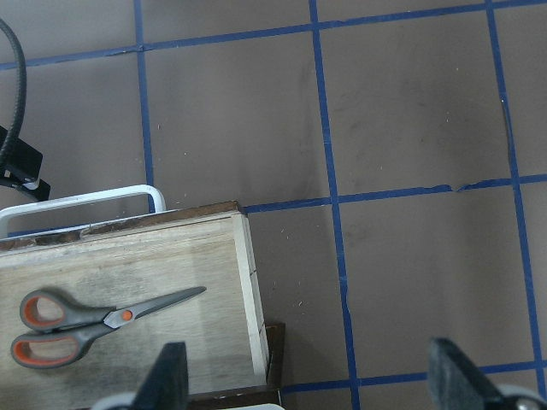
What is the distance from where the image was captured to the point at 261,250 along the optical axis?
52.8cm

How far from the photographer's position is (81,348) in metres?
0.395

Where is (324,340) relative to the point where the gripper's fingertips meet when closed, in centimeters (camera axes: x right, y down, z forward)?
(5.3, 11.8, 35.8)

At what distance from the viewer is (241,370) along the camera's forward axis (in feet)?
1.286

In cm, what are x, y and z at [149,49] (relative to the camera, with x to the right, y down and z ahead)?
(-17.3, -21.7, 54.6)

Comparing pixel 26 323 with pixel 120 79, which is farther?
pixel 120 79

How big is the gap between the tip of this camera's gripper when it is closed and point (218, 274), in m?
0.256

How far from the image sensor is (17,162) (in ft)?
1.187

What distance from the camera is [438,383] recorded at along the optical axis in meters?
0.136

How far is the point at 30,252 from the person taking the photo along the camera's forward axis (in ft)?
1.368

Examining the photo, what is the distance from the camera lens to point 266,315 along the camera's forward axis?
52.3 cm

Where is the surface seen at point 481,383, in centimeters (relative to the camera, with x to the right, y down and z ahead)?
(5.9, 5.0, 11.2)

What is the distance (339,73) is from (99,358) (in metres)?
0.448

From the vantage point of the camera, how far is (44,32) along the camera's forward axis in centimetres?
55.2

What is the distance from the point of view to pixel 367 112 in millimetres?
532

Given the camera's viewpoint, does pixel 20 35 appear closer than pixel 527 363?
No

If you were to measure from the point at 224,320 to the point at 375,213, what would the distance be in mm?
247

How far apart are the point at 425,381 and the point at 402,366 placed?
3.5 centimetres

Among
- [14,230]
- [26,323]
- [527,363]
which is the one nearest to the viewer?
[26,323]

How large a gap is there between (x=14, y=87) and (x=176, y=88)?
0.751ft

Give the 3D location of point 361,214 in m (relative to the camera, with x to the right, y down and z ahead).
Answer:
(0.114, 0.011, 0.526)

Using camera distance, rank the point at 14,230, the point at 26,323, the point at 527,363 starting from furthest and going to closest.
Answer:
the point at 14,230, the point at 527,363, the point at 26,323

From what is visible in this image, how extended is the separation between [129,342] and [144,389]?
12.60 inches

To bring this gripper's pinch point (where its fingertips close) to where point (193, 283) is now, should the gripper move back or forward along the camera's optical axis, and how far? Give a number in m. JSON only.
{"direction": "forward", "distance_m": 0.247}

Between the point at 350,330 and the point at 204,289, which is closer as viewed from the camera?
the point at 204,289

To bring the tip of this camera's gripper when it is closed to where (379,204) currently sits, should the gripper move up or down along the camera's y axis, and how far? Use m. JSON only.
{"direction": "up", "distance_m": 0.060}

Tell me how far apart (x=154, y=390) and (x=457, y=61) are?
1.841 feet
